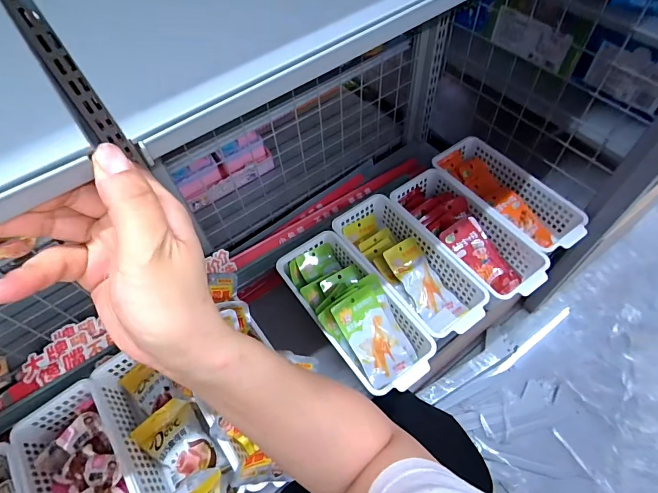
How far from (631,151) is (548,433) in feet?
2.043

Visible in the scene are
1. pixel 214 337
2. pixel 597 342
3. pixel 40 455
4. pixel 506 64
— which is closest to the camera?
pixel 214 337

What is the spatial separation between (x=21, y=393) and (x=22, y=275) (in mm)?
667

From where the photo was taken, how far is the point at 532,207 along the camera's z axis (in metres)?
0.804

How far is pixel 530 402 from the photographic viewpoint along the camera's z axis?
895mm

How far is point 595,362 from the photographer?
0.933 meters

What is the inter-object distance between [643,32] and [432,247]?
422 mm

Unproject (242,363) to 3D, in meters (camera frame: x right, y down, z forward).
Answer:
(-0.050, 0.068, 0.227)

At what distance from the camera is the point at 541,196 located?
0.772 metres

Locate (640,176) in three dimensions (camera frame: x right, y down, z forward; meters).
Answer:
(0.458, -0.103, 0.573)

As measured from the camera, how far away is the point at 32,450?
0.573 metres

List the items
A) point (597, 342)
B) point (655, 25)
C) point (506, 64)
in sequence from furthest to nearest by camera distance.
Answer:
point (597, 342), point (506, 64), point (655, 25)

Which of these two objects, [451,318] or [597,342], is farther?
[597,342]

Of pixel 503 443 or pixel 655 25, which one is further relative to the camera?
pixel 503 443

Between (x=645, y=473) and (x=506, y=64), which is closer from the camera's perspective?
(x=506, y=64)

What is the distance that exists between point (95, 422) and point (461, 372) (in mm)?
736

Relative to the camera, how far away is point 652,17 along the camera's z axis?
51.7cm

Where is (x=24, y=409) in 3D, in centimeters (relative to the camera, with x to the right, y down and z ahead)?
(-50.6, 27.0, 64.7)

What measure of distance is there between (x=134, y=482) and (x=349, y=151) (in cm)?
70.3

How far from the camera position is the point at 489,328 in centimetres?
94.3

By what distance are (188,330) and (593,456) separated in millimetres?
993

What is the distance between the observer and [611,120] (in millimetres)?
615

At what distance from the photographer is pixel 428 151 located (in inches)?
37.91
